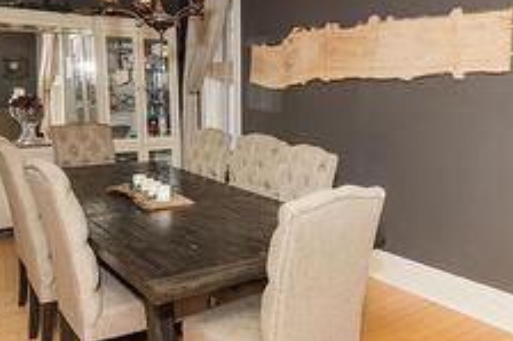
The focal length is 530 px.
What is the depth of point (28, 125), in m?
4.488
